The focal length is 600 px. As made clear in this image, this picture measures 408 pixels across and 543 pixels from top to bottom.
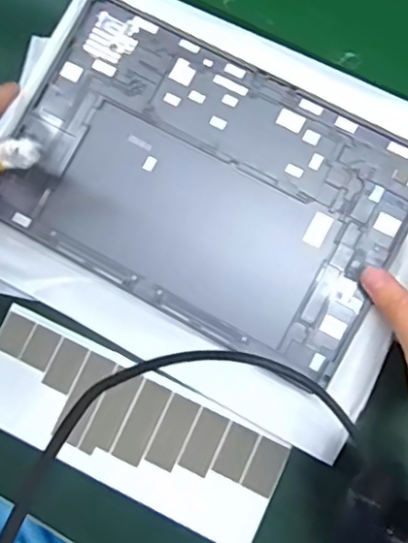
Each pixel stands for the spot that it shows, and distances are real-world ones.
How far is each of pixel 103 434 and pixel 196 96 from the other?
239mm

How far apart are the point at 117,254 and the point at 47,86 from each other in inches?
4.86

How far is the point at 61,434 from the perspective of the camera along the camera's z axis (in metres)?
0.220

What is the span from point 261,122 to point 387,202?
0.311 feet

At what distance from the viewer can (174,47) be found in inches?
15.43

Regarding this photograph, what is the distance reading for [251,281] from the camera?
0.386m

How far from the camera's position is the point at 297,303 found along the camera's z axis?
38.2 cm

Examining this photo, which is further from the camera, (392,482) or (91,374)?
(91,374)

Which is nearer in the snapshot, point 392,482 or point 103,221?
point 392,482

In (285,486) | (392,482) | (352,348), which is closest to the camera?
(392,482)

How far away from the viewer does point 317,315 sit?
38.0 cm

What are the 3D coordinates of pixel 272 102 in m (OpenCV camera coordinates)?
(0.045, -0.111, 0.387)

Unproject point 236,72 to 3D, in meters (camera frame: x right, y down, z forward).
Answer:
(0.022, -0.132, 0.389)

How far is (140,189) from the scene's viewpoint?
0.392 meters

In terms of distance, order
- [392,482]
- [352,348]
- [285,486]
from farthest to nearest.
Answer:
[285,486] → [352,348] → [392,482]

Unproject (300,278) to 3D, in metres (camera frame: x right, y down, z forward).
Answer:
(0.061, 0.004, 0.383)

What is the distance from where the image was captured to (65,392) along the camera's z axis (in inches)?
16.71

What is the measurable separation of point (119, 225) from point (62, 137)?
0.232ft

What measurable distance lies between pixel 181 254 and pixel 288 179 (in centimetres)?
8.4

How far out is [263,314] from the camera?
0.384 metres

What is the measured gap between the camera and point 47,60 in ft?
1.296

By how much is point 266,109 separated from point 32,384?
0.250 metres

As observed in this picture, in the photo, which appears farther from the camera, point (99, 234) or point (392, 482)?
point (99, 234)
